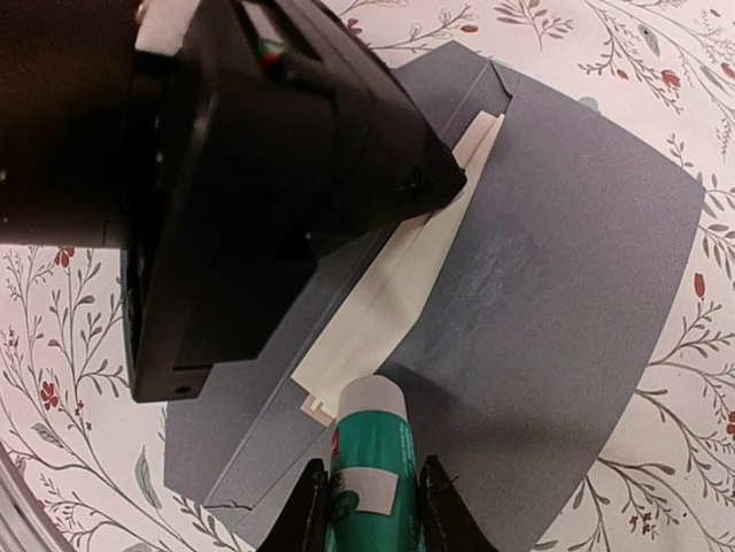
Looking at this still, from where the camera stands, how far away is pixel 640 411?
113 millimetres

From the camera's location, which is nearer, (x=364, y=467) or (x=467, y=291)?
(x=364, y=467)

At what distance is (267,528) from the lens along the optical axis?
122 mm

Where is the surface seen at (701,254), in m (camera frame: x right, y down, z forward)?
(0.135, -0.008, 0.119)

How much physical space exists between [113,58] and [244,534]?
0.507 ft

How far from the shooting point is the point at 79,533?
13.3 centimetres

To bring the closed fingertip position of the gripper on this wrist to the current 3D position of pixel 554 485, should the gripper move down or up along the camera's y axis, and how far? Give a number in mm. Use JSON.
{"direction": "down", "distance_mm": 21}

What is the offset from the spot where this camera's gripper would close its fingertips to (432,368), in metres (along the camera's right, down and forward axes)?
(0.020, -0.021, 0.033)

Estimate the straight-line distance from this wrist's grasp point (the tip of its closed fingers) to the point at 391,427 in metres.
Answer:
0.014

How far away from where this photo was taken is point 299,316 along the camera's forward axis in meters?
0.137

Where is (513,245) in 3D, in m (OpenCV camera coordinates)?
(0.051, -0.010, 0.131)

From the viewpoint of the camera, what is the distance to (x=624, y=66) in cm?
14.0

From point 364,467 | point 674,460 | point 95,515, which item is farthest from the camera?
point 95,515

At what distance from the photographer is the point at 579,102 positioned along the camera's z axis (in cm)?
13.9

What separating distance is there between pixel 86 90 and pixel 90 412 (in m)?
0.164

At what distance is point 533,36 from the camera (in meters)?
0.149

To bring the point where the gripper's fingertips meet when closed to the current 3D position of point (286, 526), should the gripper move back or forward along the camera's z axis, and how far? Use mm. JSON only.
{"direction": "back", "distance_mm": 31}

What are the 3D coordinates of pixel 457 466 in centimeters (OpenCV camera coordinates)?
(3.0, 6.4, 11.8)

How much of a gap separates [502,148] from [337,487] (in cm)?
12.7

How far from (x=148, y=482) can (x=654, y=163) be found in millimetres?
253

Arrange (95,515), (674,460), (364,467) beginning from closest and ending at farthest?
(364,467) < (674,460) < (95,515)

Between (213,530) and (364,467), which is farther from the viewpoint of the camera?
(213,530)

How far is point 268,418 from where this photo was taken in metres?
0.131

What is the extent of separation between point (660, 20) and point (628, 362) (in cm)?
18.7

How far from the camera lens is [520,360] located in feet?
0.403

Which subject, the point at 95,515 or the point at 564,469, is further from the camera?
the point at 95,515

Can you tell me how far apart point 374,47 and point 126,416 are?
7.80 inches
